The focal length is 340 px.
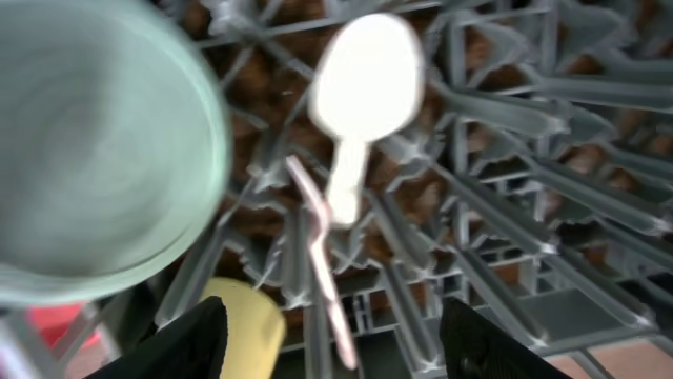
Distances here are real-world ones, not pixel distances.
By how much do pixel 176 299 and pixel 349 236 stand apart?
10.3 centimetres

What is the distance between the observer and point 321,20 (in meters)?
0.171

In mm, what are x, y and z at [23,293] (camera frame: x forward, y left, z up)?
(94, 86, -29)

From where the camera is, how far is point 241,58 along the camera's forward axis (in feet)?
0.582

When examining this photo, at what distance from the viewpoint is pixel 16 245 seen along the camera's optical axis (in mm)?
91

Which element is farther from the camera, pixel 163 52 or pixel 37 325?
pixel 37 325

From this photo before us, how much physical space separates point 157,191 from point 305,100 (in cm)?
10.1

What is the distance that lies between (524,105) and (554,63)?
8.6 cm

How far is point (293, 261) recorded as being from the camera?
0.526 ft

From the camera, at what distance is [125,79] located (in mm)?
106

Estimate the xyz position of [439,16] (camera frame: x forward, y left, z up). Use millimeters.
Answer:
(177, -55, 90)

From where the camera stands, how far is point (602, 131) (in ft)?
0.633

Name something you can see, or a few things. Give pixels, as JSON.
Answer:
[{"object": "white spoon", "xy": [363, 88]}, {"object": "white fork", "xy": [321, 264]}]

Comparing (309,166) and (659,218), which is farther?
(309,166)

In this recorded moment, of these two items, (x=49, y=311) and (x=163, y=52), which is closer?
(x=163, y=52)

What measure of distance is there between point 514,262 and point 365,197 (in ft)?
0.420

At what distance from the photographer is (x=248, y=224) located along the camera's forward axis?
21.8 cm

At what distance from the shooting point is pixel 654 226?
0.468 ft
